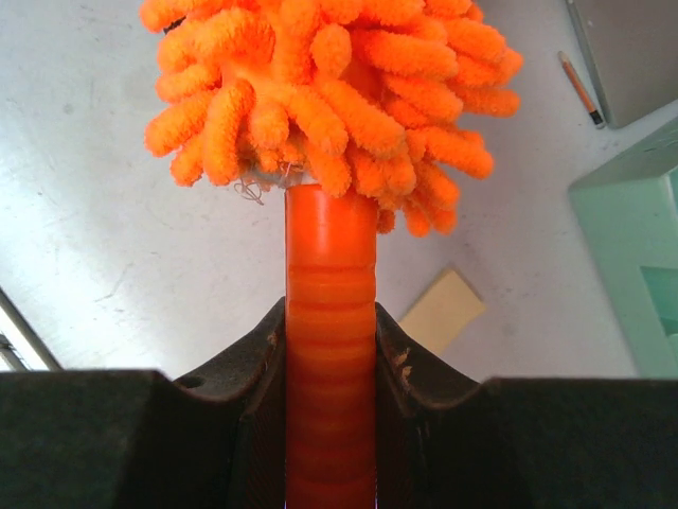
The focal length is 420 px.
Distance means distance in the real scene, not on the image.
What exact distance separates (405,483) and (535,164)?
1.281 ft

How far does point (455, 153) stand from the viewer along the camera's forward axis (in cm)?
10.1

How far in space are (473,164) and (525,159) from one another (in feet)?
1.087

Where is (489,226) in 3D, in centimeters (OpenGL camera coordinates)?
(14.0, 3.0, -38.5)

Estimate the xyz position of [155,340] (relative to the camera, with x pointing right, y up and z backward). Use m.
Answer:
(-0.137, -0.061, -0.312)

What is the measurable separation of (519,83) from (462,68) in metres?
0.337

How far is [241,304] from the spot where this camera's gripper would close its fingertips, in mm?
194

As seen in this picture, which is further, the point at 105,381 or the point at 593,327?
the point at 593,327

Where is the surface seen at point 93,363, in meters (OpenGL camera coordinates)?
(-0.177, -0.075, -0.302)

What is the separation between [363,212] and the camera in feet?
0.344

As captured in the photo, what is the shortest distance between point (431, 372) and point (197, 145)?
70 mm

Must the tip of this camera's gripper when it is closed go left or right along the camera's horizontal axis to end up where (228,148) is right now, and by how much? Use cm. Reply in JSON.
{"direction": "left", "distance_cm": 2.1}

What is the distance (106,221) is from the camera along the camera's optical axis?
29.9cm

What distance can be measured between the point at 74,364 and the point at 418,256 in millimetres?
280

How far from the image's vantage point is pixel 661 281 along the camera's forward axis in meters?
0.383

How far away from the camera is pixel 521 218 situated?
394mm

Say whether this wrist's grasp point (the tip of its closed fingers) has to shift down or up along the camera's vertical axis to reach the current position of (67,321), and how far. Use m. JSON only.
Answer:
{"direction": "down", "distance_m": 0.027}

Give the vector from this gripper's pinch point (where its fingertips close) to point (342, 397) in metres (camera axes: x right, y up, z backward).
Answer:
(0.003, -0.017, 0.046)

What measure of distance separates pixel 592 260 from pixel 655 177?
11.5 cm

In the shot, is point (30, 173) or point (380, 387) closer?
point (380, 387)

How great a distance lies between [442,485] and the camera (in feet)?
0.182

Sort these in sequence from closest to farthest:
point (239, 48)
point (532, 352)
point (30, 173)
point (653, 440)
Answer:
point (653, 440)
point (239, 48)
point (30, 173)
point (532, 352)

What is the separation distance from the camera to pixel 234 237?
0.324 metres

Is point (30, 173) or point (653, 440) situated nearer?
point (653, 440)

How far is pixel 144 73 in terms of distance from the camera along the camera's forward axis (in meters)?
0.300

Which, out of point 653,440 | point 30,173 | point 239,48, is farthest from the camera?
point 30,173

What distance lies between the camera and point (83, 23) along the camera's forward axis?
0.944 ft
